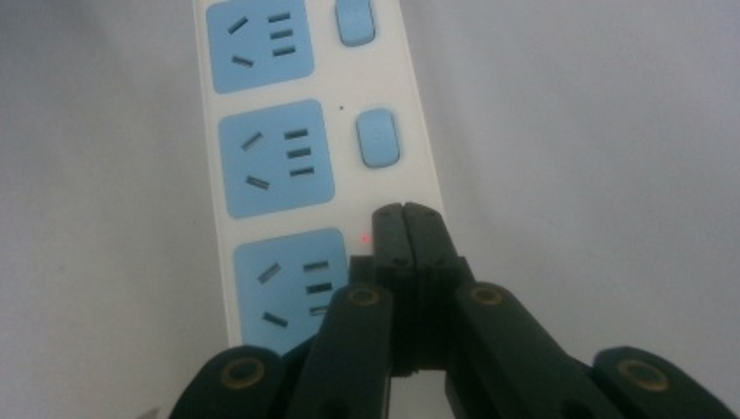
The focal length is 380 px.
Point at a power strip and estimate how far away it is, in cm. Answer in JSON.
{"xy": [264, 157], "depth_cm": 11.9}
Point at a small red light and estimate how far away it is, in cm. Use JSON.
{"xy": [365, 240], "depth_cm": 11.3}
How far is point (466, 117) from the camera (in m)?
0.147
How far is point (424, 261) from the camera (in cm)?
7.8
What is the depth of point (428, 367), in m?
0.081
